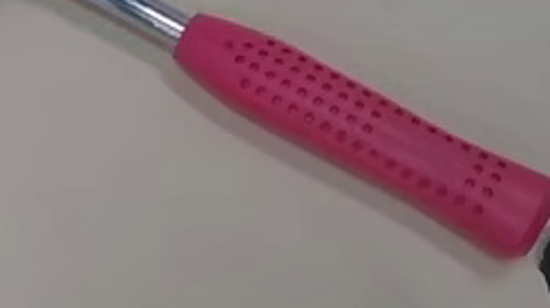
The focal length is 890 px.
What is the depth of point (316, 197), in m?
0.222
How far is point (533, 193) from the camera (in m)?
0.210
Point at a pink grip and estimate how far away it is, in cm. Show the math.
Location: (470, 190)
Edges: (344, 168), (382, 94)
Apparent size = √((382 − 344)² + (168 − 94)²) = 83 px
Physical size ≈ 2.1 cm
Distance = focal length × physical size ÷ apparent size = 890 × 2.1 ÷ 83 = 22.5 cm
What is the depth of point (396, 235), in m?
0.218
